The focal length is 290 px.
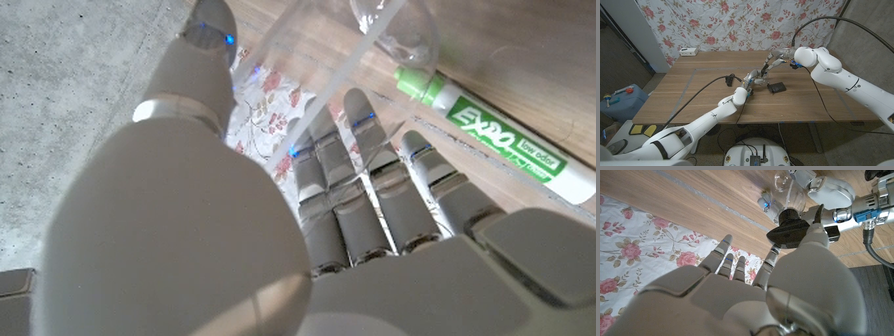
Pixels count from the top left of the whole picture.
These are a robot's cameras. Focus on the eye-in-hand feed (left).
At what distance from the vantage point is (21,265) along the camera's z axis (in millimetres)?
794

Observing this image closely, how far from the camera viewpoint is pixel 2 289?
18.6cm

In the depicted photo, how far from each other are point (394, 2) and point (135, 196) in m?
0.108

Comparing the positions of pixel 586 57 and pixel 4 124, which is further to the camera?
pixel 4 124

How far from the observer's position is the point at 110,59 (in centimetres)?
69.9

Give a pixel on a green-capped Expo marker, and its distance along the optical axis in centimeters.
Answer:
(499, 142), 15.5 centimeters

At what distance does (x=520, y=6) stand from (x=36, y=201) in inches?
37.63

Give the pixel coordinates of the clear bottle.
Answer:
(357,20)

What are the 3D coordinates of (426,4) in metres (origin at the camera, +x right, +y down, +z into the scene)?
(0.054, -0.062, 0.123)

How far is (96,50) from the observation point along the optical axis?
67.3 cm

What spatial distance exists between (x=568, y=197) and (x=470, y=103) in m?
0.071

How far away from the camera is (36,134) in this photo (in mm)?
676

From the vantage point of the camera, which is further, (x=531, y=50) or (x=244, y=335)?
(x=531, y=50)

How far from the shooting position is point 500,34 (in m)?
0.108

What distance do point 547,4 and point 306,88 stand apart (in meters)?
0.078

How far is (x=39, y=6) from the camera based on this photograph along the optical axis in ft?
1.932

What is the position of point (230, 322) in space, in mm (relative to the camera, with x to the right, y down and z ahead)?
(-10, 21, 43)

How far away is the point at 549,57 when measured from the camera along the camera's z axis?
0.101 m

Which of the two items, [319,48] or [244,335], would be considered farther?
[319,48]
